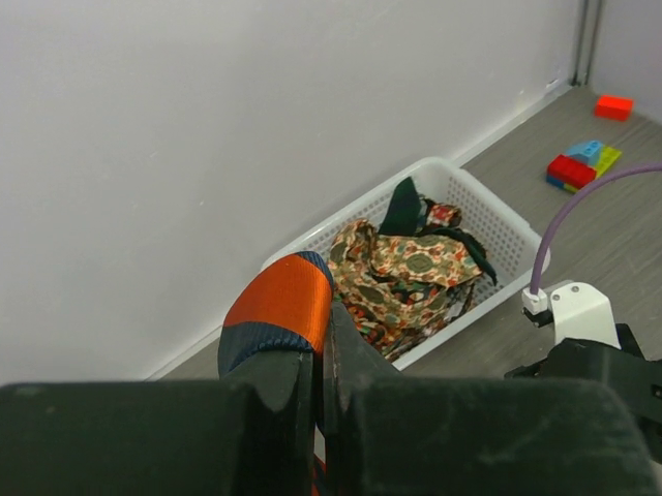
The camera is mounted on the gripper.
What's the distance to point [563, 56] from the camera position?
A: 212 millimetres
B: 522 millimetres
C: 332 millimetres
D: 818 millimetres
D: 818 millimetres
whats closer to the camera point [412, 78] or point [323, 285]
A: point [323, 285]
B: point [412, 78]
A: point [323, 285]
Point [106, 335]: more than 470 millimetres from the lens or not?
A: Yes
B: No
A: Yes
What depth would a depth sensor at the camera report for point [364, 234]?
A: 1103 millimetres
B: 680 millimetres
B: 680 millimetres
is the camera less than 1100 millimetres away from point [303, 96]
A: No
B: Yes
B: Yes
